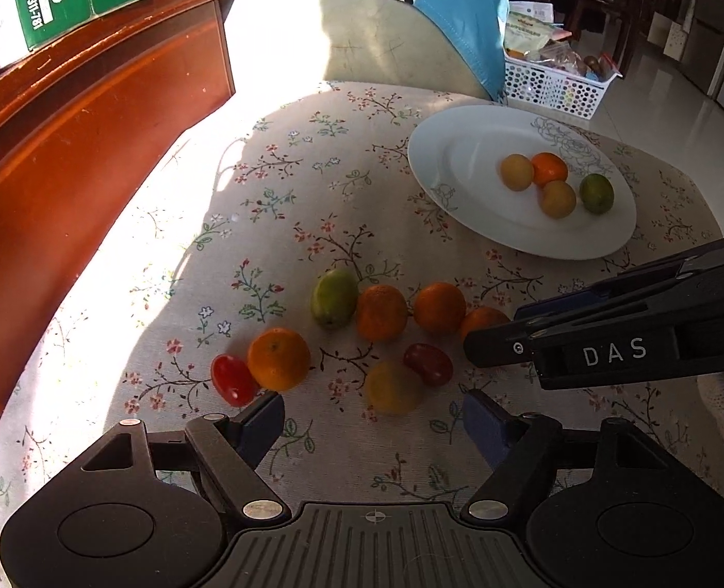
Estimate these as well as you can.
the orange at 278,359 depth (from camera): 18.4 centimeters.
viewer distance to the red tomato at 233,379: 18.4 centimeters.
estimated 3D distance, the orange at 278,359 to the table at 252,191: 16.8 centimeters.
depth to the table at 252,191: 29.7 centimeters.
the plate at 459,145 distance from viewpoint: 31.7 centimeters.
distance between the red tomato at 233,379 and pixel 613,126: 146.7 centimeters.
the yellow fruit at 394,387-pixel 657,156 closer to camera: The yellow fruit at 394,387.
